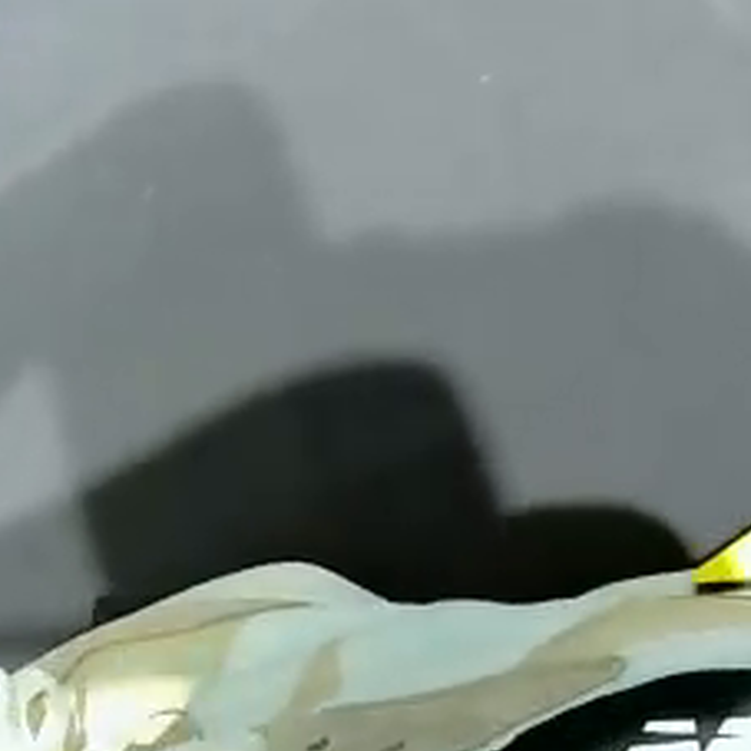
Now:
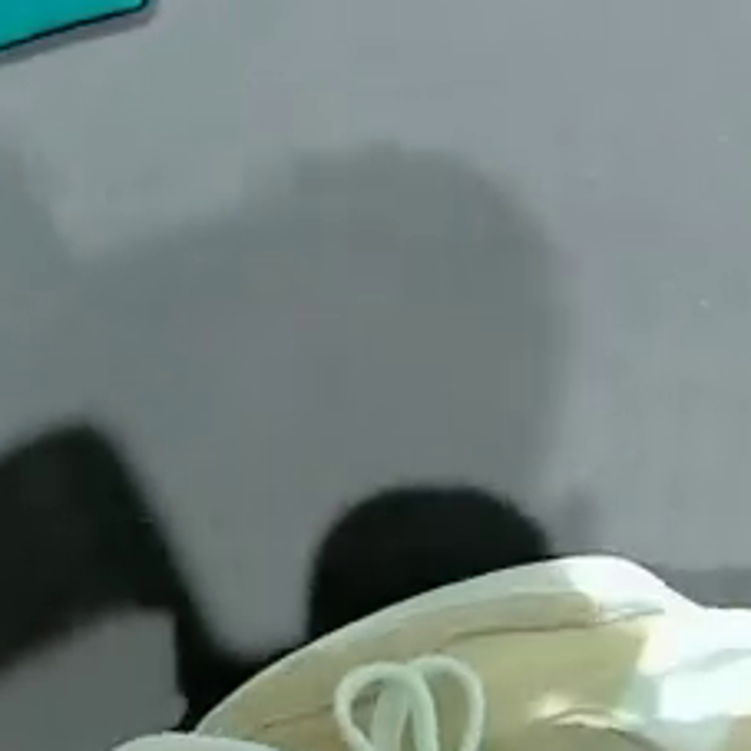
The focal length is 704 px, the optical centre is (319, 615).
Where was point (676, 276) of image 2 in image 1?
[361, 274]
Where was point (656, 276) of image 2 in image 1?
[340, 281]
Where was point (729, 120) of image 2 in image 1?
[428, 94]
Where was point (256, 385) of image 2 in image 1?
[31, 458]
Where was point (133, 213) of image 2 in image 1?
out of view
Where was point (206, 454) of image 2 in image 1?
[6, 518]
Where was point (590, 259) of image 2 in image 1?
[274, 284]
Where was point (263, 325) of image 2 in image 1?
[33, 409]
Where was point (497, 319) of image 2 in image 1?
[195, 363]
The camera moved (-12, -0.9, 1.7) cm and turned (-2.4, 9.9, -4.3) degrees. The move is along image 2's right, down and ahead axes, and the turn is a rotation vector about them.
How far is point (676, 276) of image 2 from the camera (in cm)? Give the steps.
In image 1: (361, 274)
Lens distortion: too large to triangulate
Depth by eye ~ 17.3 cm
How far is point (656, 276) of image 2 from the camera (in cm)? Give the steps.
In image 1: (340, 281)
Lens distortion: too large to triangulate
Depth by eye ~ 17.4 cm
